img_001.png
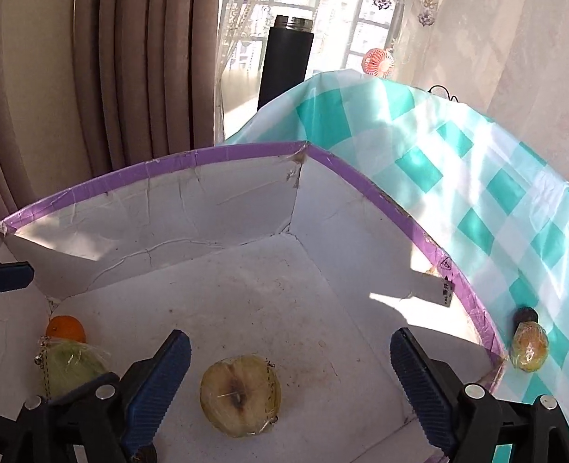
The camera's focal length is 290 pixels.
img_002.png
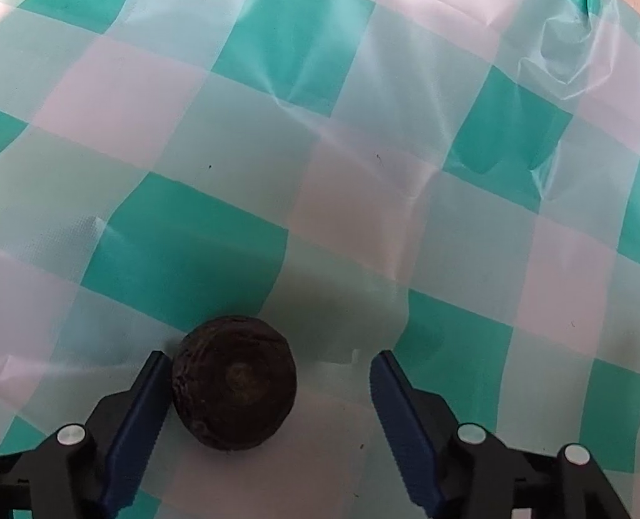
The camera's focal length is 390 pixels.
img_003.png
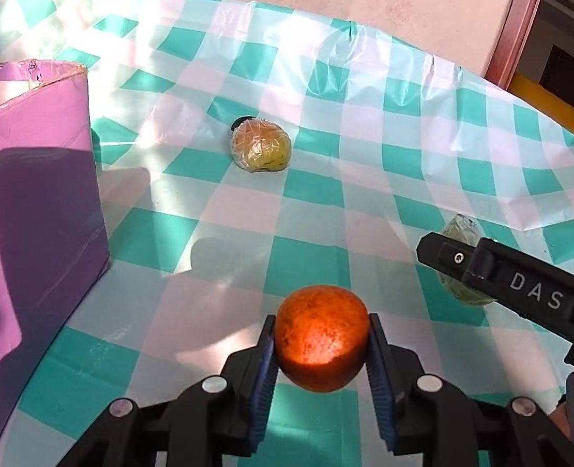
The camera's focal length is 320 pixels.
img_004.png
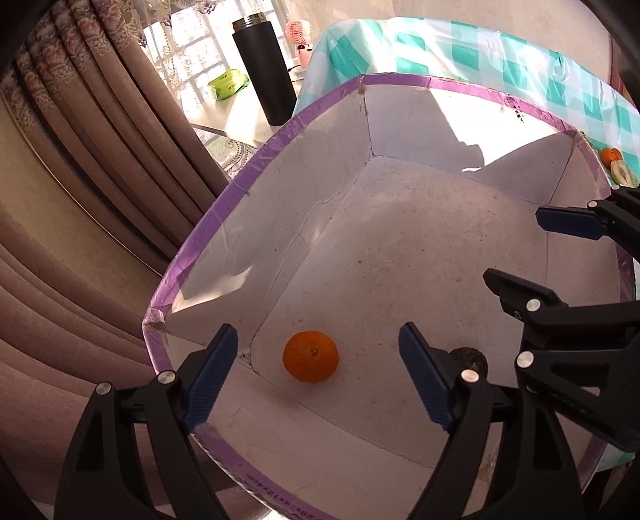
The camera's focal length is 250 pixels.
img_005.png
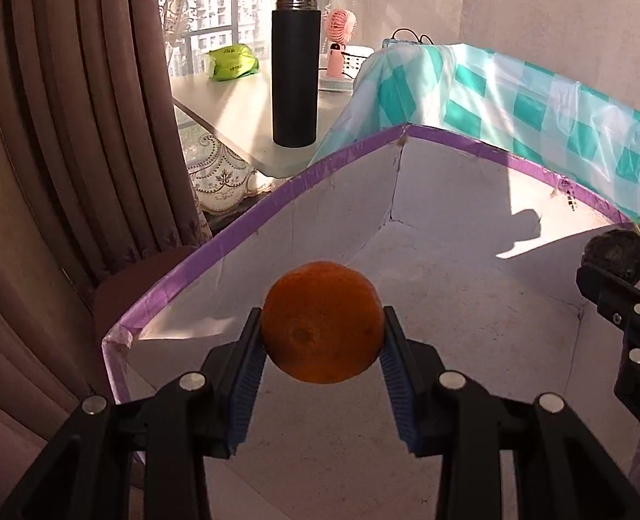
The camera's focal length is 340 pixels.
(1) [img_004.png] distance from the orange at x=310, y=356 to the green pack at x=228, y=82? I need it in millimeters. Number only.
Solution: 867
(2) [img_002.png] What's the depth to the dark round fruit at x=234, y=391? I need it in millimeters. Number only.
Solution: 96
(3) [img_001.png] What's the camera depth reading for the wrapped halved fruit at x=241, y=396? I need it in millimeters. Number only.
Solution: 166
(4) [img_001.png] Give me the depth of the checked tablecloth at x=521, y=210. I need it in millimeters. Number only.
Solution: 326
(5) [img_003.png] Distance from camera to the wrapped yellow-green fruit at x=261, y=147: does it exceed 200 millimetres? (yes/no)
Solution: Yes
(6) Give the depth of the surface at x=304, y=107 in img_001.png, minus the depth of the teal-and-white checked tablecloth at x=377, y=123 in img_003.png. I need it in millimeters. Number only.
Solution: -152
